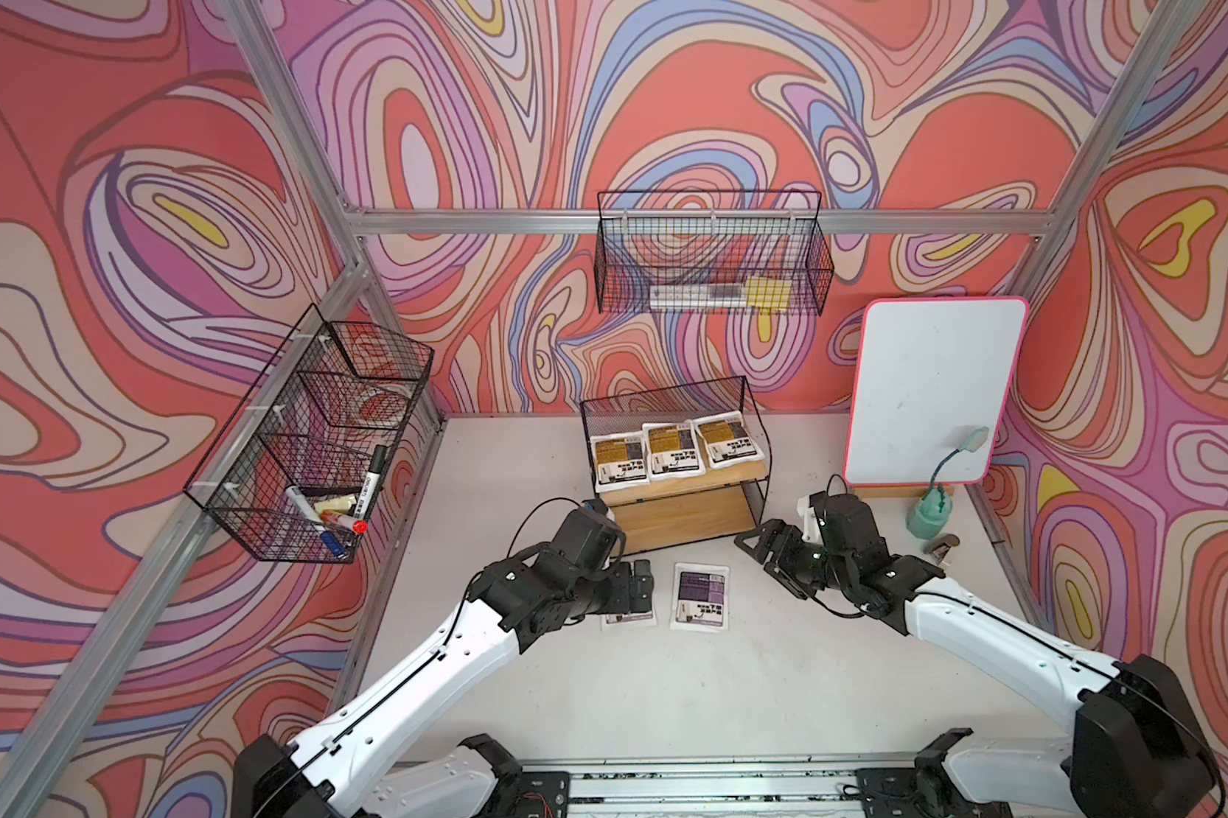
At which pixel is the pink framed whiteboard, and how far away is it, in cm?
(919, 387), 96.3 cm
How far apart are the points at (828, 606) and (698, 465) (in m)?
0.32
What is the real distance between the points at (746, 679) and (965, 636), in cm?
41.5
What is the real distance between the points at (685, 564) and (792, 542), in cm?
27.6
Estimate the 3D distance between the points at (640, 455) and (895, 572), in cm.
45.3
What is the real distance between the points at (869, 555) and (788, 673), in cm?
32.3
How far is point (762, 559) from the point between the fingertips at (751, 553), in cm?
9.0
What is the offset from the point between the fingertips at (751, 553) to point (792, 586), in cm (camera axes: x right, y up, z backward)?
4.6, -3.5, 7.6
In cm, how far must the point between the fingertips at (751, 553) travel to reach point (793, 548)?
10.3
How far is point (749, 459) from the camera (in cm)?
91.8
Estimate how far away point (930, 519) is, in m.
0.98
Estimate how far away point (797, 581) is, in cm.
75.0
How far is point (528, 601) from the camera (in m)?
0.52
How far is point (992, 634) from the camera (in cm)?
51.6
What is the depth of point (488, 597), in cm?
52.5
